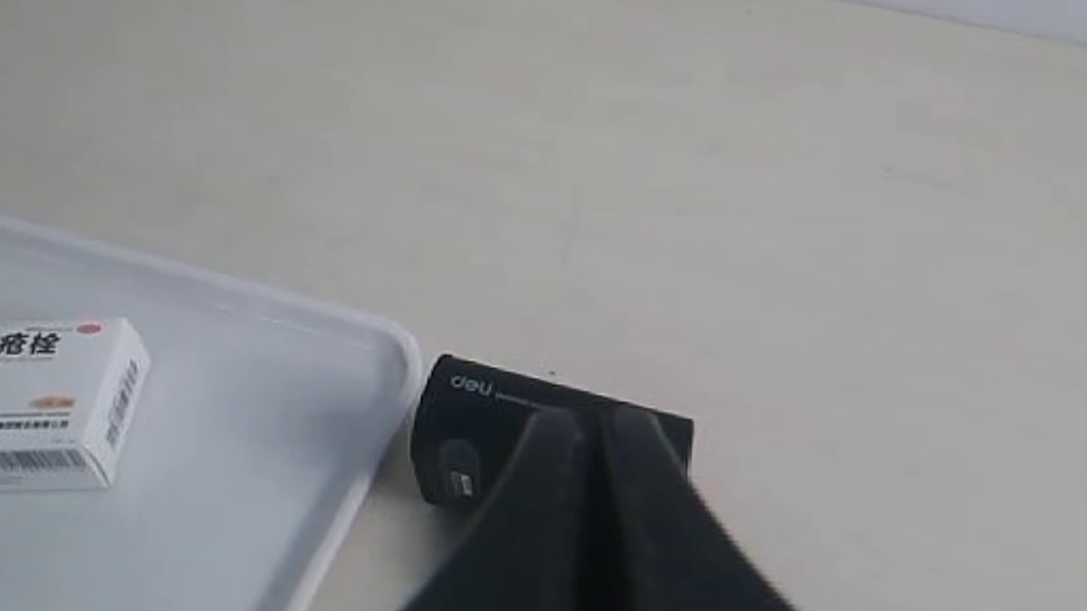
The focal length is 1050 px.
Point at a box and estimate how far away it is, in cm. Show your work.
Position in the image: (18, 402)
Endpoints: (27, 322), (29, 489)
Size in pixels = sqrt((29 - 27)^2 + (489 - 322)^2) = 167 px
Physical size: about 6.4 cm
Depth = focal length * physical size / size in pixels = 1050 * 6.4 / 167 = 40.2 cm
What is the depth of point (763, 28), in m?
0.615
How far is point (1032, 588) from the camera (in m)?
0.376
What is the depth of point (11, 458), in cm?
38.7
